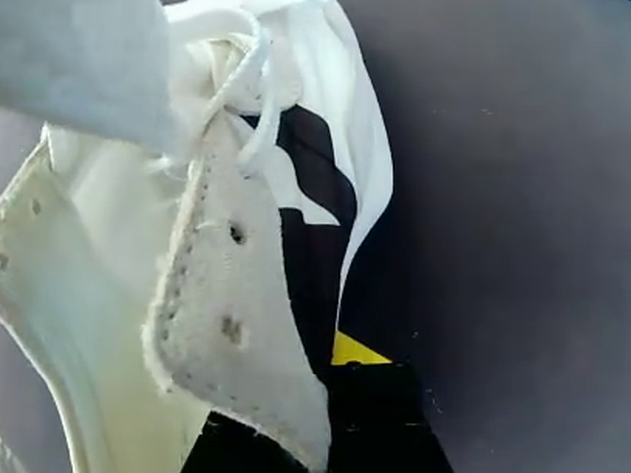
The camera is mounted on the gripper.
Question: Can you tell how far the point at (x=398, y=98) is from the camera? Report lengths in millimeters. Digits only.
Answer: 161

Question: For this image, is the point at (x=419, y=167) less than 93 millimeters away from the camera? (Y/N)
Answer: N

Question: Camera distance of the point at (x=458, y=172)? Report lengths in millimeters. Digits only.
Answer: 150

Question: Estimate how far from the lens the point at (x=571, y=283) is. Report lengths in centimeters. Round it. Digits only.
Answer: 13

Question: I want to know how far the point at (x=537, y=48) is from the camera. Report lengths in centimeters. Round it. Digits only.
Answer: 14

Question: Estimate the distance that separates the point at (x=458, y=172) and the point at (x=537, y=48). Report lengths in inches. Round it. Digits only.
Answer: 4

